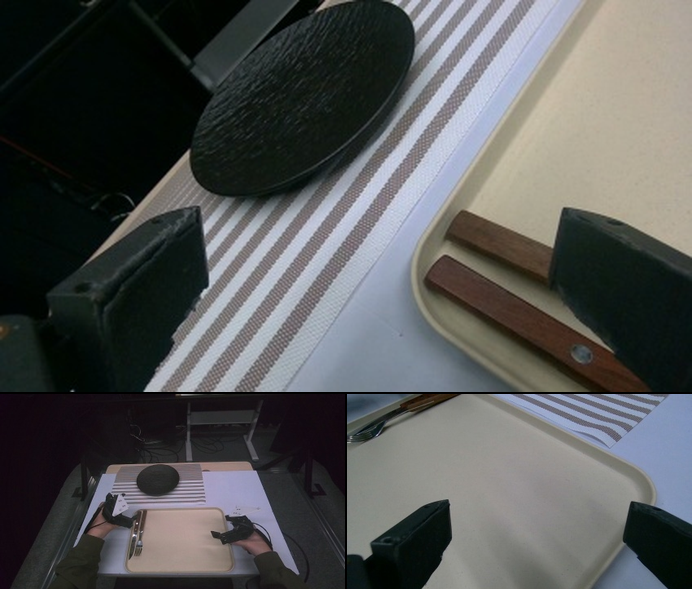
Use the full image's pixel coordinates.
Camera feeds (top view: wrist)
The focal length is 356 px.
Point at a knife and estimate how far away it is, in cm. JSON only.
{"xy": [523, 319], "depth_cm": 13.0}
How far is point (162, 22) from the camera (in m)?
1.403
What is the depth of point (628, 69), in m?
0.178
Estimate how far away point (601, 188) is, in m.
0.154
